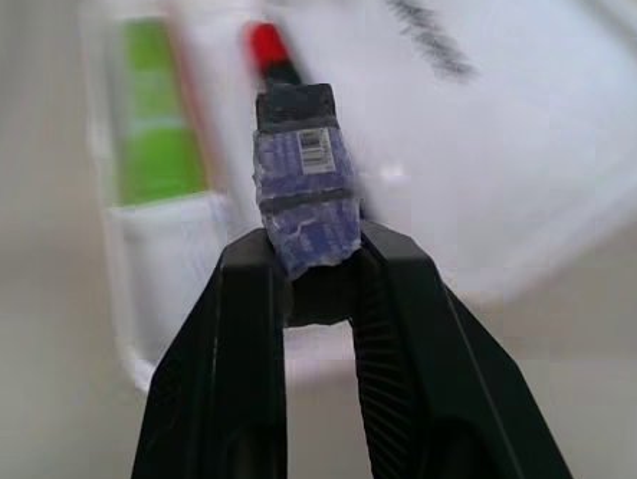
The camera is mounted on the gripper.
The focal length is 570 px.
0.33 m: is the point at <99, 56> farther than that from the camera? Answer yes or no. No.
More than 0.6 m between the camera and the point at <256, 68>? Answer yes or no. No.
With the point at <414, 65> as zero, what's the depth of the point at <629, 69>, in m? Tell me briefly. Depth difference is -0.055 m.
